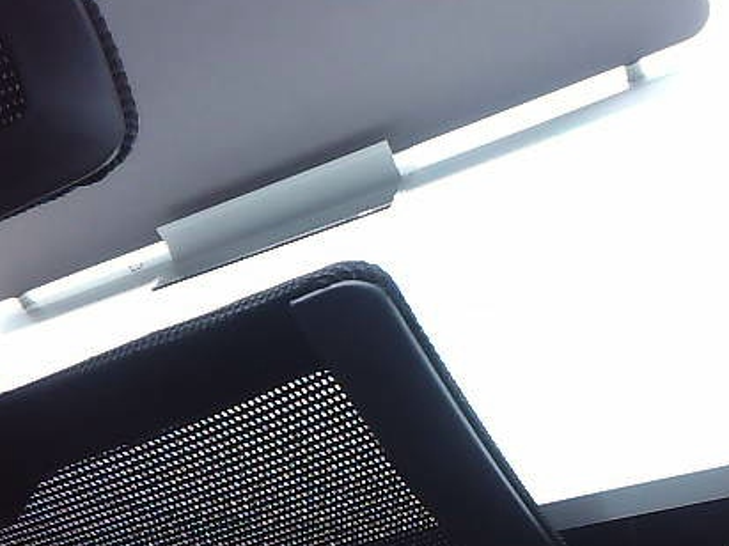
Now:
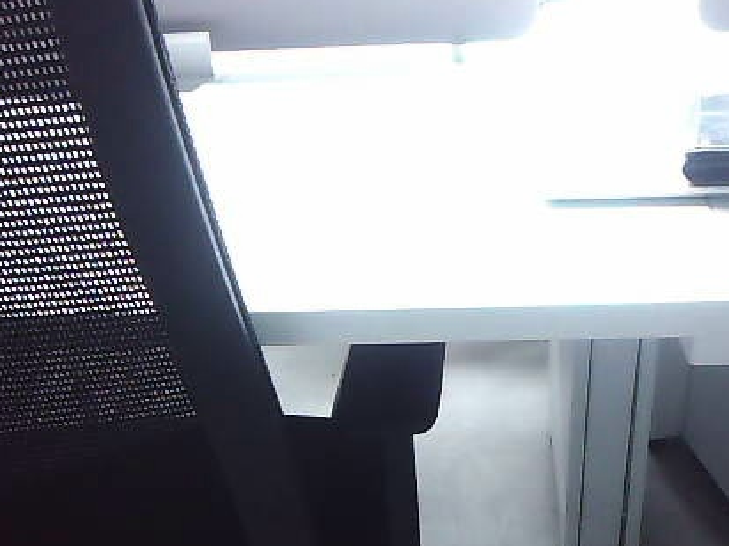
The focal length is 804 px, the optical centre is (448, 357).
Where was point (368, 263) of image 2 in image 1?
[639, 407]
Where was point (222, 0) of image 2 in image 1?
[393, 104]
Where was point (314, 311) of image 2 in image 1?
[606, 487]
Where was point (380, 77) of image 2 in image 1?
[563, 128]
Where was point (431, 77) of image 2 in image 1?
[616, 112]
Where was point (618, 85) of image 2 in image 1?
out of view
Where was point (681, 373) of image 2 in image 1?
out of view
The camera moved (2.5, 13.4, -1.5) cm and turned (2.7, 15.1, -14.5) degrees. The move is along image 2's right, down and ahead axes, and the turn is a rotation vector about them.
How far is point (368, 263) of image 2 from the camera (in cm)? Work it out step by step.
Same point in image 1: (639, 407)
Lens distortion: small
With the camera's turn undone = (639, 407) rotated by (-2.7, -15.1, 14.5) degrees = (403, 462)
Disparity in y = 462 - 263 = 199 px
Pixels from centre = 462 - 357 = 105 px
Depth = (focal length · move down - pixels from centre · move ahead) / disparity = (804 · 13.4 - 105 · (-1.5)) / 199 = (10773.6 - (-157.5)) / 199 = 10931.1 / 199 = 54.9 cm
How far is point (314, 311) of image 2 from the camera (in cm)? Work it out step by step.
Same point in image 1: (606, 487)
Lens distortion: small
With the camera's turn undone = (606, 487) rotated by (-2.7, -15.1, 14.5) degrees = (352, 533)
Disparity in y = 533 - 311 = 222 px
Pixels from centre = 533 - 357 = 176 px
Depth = (focal length · move down - pixels from centre · move ahead) / disparity = (804 · 13.4 - 176 · (-1.5)) / 222 = (10773.6 - (-264)) / 222 = 11037.6 / 222 = 49.7 cm
